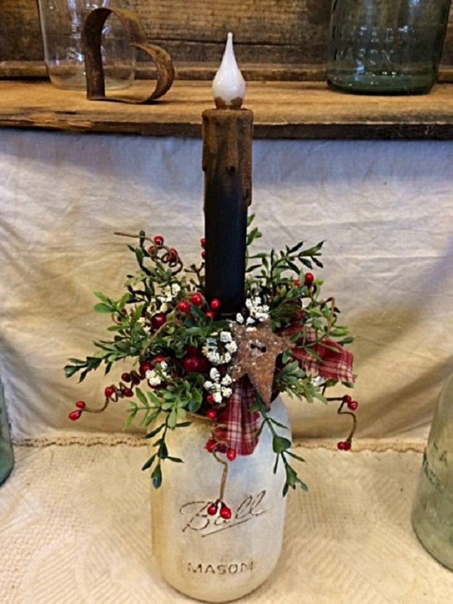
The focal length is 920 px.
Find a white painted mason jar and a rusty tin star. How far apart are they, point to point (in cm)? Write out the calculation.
White painted mason jar: pixel (216, 538), depth: about 66.0 cm
Rusty tin star: pixel (258, 356), depth: about 61.0 cm
Offset across the image: about 13.6 cm
Depth offset = 66.0 - 61.0 = 5.0 cm
Total distance = sqrt(offset across the image^2 + depth offset^2) = sqrt(13.6^2 + 5.0^2) = 14.5 cm
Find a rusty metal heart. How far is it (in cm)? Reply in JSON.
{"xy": [135, 41], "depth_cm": 73.1}
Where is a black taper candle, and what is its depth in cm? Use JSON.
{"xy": [226, 203], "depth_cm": 58.2}
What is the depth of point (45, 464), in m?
0.839
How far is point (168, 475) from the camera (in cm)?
64.7
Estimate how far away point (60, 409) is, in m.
0.864
